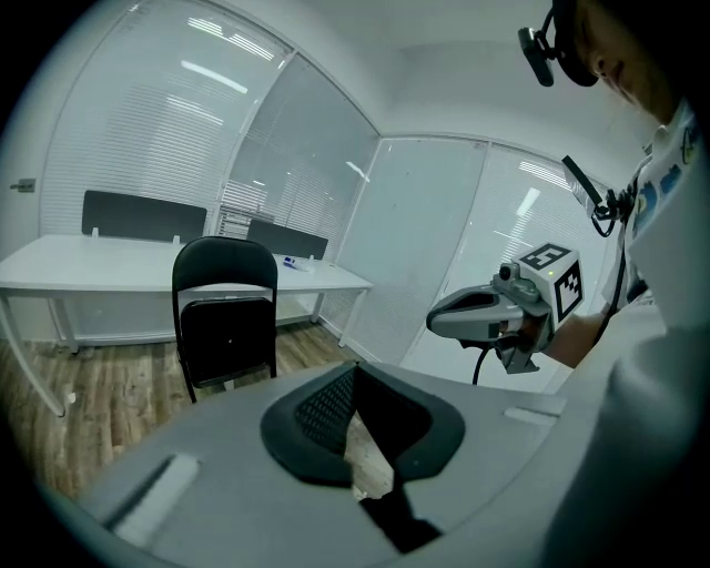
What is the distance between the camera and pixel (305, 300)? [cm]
Somewhere near 185cm.
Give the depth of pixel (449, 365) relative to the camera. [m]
I'd estimate 1.18m.
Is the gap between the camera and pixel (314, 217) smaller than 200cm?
yes
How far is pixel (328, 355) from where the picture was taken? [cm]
Close to 152cm.
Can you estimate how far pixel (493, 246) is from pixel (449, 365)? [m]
Approximately 1.00m.
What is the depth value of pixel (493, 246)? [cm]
Maybe 103cm.
